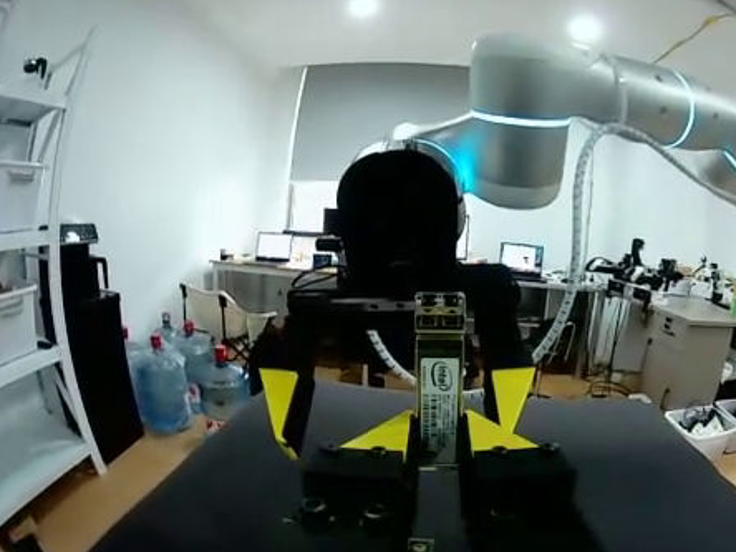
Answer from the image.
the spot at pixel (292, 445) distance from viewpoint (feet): 0.5
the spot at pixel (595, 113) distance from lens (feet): 0.8
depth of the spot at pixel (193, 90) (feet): 6.6
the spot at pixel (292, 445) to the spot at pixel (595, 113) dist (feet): 1.1
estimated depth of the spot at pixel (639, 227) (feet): 7.6
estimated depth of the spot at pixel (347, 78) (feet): 9.6
